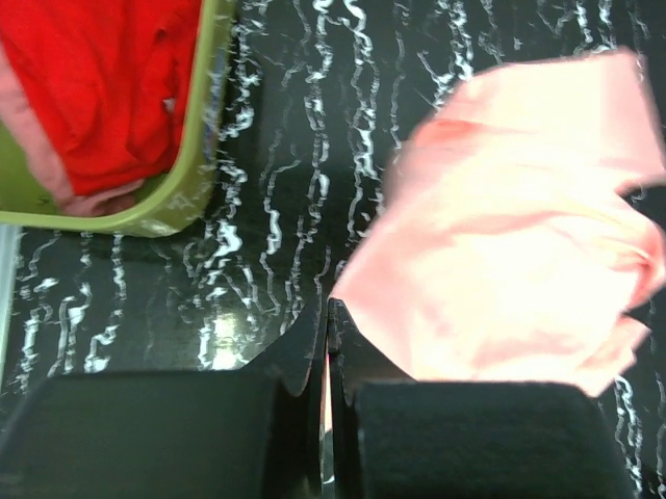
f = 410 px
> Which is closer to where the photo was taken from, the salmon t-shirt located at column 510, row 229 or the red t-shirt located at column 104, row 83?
The red t-shirt, by the look of it.
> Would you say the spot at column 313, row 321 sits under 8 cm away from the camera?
No
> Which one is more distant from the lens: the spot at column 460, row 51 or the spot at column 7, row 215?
The spot at column 460, row 51 is more distant.
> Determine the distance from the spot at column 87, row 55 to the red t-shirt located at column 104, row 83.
Roughly 2.9 cm.
